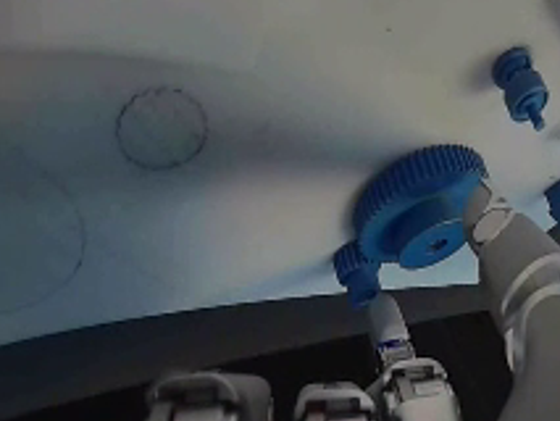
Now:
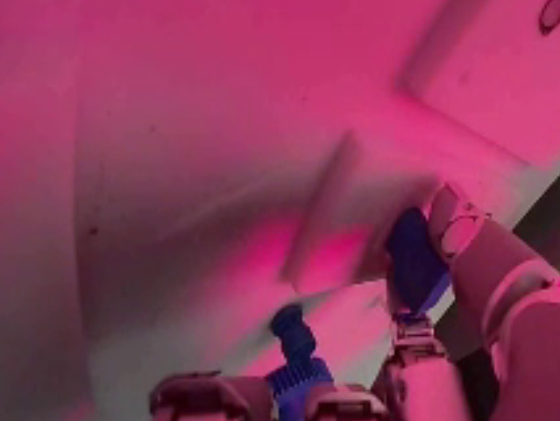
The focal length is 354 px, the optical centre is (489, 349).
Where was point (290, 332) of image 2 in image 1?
[527, 74]
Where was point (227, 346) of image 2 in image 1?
[454, 41]
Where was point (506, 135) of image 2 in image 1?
out of view
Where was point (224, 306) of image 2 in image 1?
out of view
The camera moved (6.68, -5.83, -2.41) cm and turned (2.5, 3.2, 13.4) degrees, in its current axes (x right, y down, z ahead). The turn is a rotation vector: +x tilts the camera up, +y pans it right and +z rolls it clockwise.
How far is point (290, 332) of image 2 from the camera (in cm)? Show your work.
In image 1: (527, 74)
Lens distortion: too large to triangulate
Depth by eye ≈ 12.3 cm
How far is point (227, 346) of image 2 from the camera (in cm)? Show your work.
In image 1: (454, 41)
Lens distortion: too large to triangulate
Depth by eye ≈ 10.9 cm
